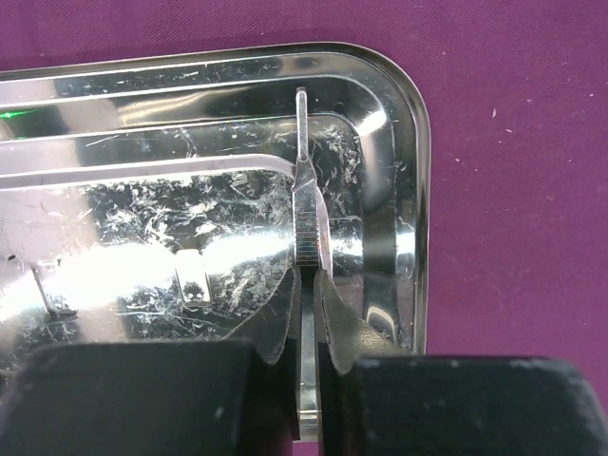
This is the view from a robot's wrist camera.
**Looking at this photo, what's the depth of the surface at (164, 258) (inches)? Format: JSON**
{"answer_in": 5.8}

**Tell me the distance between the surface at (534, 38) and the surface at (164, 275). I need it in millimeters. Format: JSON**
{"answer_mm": 155}

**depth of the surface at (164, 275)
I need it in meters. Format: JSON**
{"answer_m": 0.148}

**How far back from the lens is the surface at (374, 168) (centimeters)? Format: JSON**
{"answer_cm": 13.4}

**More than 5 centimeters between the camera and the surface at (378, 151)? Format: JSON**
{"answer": true}

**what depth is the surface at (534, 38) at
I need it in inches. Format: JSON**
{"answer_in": 4.7}

